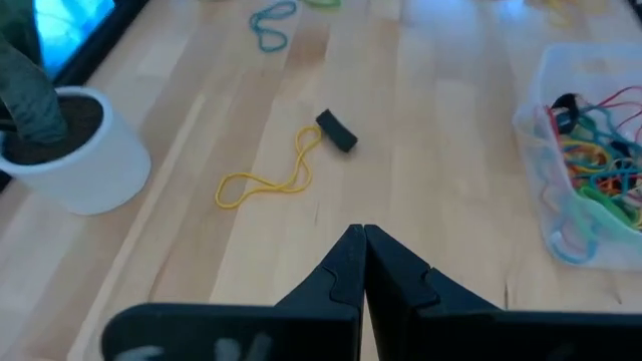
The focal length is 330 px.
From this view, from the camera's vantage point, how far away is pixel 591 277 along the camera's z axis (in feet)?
0.874

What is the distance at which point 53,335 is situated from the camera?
0.250 m

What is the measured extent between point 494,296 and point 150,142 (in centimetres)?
36.1

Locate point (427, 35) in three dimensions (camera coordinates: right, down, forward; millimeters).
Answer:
(142, -203, 440)

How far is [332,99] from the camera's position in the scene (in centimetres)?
37.8

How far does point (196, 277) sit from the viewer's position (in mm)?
272

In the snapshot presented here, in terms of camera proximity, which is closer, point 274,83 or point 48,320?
point 48,320

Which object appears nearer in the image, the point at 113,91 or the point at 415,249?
the point at 415,249

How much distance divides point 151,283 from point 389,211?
0.215m

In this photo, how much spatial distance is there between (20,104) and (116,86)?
19.8cm

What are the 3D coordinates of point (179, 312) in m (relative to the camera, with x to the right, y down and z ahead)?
(-0.016, 0.014, 0.035)

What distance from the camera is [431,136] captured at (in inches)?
13.66

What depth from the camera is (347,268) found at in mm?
73

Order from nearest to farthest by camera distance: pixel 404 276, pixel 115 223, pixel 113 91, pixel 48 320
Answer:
pixel 404 276 < pixel 48 320 < pixel 115 223 < pixel 113 91

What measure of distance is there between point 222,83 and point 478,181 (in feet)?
1.020

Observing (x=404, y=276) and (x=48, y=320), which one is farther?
(x=48, y=320)

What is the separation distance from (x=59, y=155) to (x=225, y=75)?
205mm

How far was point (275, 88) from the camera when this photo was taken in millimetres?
389

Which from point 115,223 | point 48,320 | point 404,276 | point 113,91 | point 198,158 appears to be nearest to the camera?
point 404,276

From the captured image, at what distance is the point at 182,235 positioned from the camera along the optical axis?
0.292m

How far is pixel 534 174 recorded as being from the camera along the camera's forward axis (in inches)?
12.31

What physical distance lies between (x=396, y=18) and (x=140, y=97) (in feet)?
1.171

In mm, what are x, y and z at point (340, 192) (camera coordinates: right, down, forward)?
(16, 8, 313)
